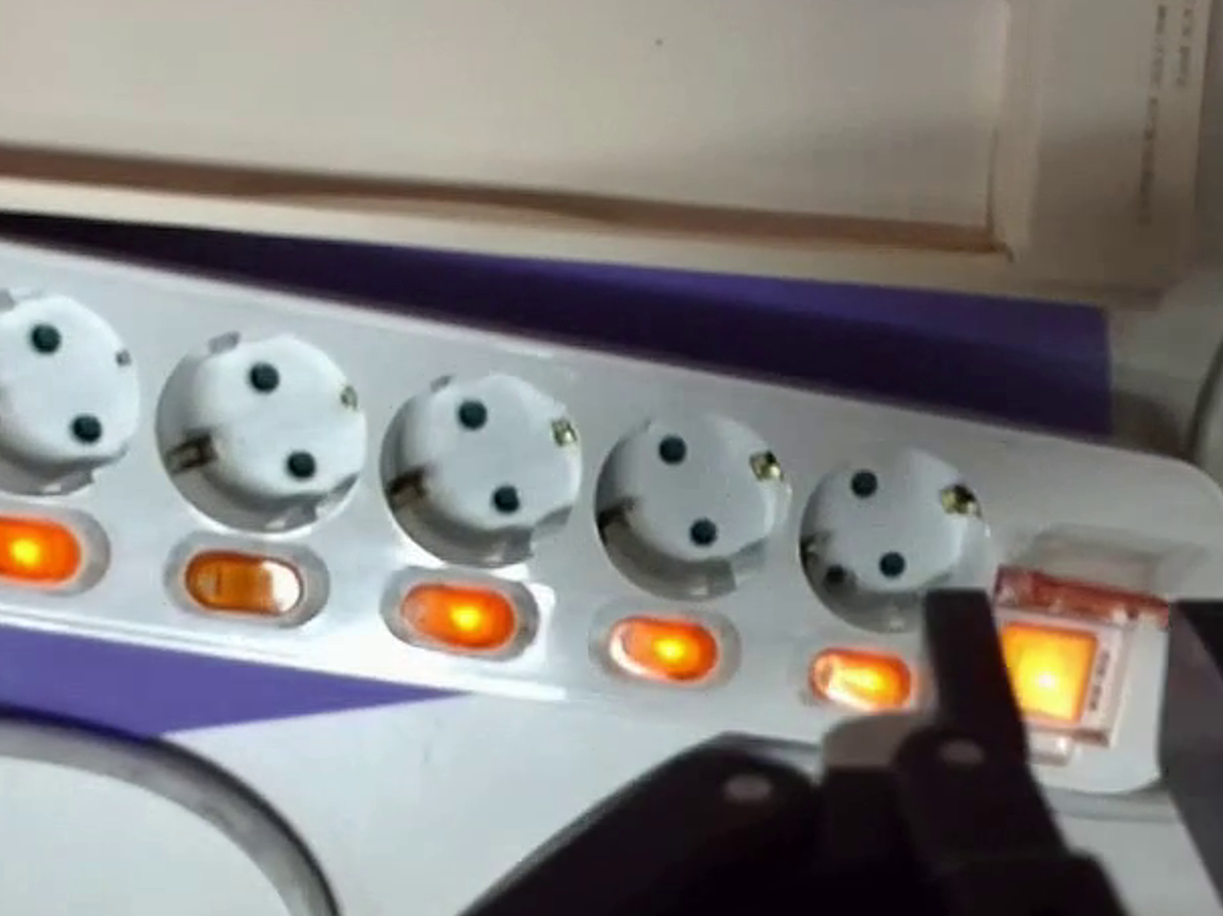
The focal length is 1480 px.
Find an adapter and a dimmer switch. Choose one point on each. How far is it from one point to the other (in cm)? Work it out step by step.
Adapter: pixel (379, 379), depth ~ 28.6 cm
Dimmer switch: pixel (239, 583), depth ~ 29.2 cm
Gap across the image ~ 4.9 cm
Depth gap = 29.2 - 28.6 = 0.6 cm
Distance = sqrt(gap across the image**2 + depth gap**2) = sqrt(4.9**2 + 0.6**2) = 4.9 cm
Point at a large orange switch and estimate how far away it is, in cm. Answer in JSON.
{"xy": [1052, 672], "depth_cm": 31.8}
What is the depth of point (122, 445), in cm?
29.7
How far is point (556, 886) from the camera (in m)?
0.11
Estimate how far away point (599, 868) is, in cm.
10.9
